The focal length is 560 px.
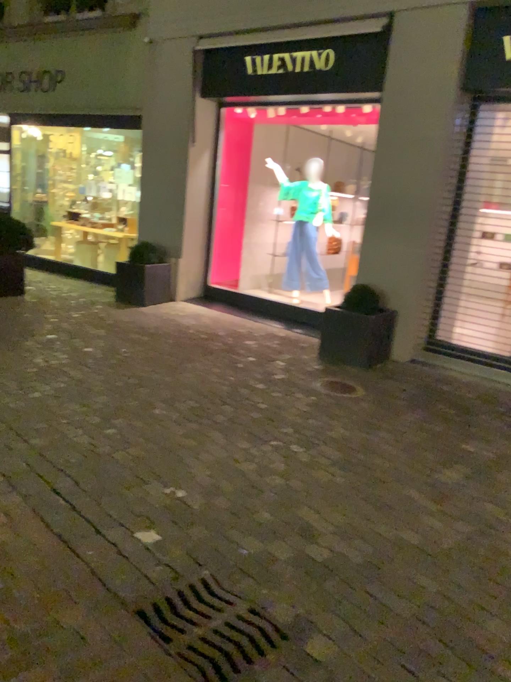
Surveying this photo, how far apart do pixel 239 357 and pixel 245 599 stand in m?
3.01

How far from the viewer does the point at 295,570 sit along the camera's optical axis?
2256mm

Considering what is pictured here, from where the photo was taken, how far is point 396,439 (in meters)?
3.57

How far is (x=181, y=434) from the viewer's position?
11.0ft

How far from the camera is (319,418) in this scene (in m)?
3.80

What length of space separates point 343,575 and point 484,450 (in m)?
1.71

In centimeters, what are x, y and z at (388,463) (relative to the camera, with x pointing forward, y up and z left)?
(323, -74, -77)

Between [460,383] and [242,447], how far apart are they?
8.20 ft

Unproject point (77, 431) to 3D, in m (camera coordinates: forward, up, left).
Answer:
(3.27, -0.57, 1.03)

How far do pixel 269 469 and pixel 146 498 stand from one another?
0.70m

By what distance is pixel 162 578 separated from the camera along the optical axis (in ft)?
7.02

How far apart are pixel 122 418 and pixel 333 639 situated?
200 cm

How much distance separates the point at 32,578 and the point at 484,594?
1719 mm

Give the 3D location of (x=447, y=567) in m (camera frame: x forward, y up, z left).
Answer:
(2.35, -0.97, -0.80)

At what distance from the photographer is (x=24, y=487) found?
2.62m

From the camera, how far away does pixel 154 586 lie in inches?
82.3

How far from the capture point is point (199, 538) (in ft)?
7.86

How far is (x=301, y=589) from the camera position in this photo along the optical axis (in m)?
2.15
